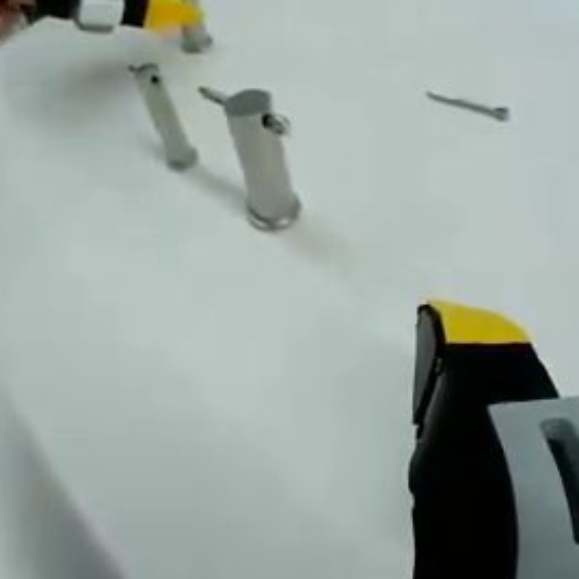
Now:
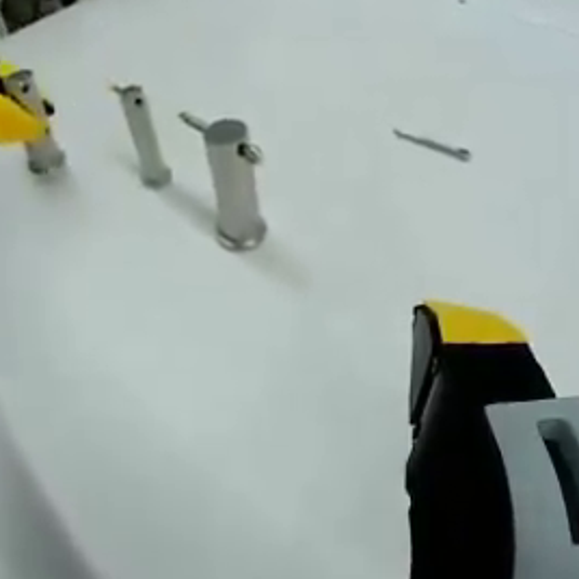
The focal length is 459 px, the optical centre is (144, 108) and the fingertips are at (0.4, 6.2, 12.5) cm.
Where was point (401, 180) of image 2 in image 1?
[435, 145]
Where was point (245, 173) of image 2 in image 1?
[272, 146]
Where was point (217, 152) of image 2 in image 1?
[240, 125]
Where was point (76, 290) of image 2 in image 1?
[104, 280]
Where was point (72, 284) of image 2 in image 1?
[99, 274]
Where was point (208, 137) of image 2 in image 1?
[229, 110]
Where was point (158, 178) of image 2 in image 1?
[184, 159]
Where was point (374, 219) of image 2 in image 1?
[410, 187]
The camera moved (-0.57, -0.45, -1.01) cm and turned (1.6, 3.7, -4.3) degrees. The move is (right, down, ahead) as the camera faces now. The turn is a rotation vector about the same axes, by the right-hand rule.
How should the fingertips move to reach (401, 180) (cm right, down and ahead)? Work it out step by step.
Match in image 1: (435, 145)
Lens distortion: too large to triangulate
Depth ≈ 22.1 cm
Right of the camera ≈ 14.0 cm
Down from the camera ≈ 3.9 cm
From the fingertips = (right, down, depth) - fingertips = (14.0, 3.9, 22.1) - (0.4, 6.2, 12.5) = (13.6, -2.3, 9.6) cm
Is that point where the fingertips would close? no
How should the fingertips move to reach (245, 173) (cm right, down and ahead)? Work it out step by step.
Match in image 1: (272, 146)
Lens distortion: too large to triangulate
Depth ≈ 19.4 cm
Right of the camera = (x - centre x) × depth / focal length = (245 - 144) × 19.4 / 459 = 4.3 cm
Down from the camera = (y - centre y) × depth / focal length = (173 - 108) × 19.4 / 459 = 2.7 cm
From the fingertips = (right, down, depth) - fingertips = (4.3, 2.7, 19.4) - (0.4, 6.2, 12.5) = (3.9, -3.5, 6.9) cm
Is that point where the fingertips would close? no
